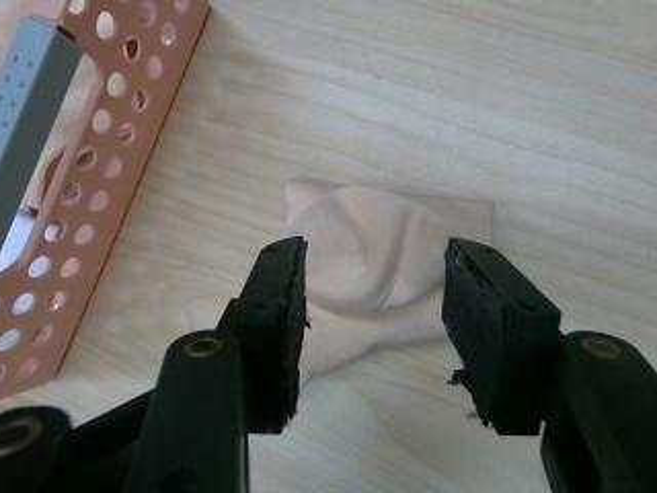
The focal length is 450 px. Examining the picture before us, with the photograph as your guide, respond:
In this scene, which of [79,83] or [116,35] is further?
[79,83]

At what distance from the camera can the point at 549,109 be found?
0.174 meters

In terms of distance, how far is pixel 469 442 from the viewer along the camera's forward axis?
6.69 inches

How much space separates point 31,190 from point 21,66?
7.8cm

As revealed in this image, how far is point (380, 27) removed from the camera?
0.191 meters

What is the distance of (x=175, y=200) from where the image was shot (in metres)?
0.203

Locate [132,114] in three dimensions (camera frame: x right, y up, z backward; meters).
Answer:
(-0.080, 0.054, -0.182)

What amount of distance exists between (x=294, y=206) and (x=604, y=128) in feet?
0.413

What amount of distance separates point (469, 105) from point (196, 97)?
4.76 inches

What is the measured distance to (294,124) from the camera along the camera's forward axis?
0.638 feet

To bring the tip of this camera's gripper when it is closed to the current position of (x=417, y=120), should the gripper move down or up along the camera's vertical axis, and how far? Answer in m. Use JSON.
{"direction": "up", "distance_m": 0.059}

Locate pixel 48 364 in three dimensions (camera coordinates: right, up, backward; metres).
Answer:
(-0.122, -0.052, -0.196)

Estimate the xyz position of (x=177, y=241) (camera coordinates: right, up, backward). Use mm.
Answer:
(-67, 2, -201)

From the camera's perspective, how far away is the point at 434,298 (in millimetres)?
168

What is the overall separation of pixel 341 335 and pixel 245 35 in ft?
0.461

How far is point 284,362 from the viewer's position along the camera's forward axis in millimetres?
75

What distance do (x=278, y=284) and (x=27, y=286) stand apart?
5.20 inches

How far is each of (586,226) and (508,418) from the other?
0.121m

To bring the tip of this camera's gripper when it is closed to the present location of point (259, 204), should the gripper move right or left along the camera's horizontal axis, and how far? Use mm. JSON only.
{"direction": "left", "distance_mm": 40}

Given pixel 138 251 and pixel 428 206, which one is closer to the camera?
pixel 428 206

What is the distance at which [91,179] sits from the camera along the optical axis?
0.574ft

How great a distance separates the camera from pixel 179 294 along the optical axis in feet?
0.651

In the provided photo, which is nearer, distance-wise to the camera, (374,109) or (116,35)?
(116,35)

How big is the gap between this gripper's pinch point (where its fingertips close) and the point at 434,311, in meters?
0.064

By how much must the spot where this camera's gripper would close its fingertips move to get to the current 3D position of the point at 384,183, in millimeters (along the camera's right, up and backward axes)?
(13, 32, -72)
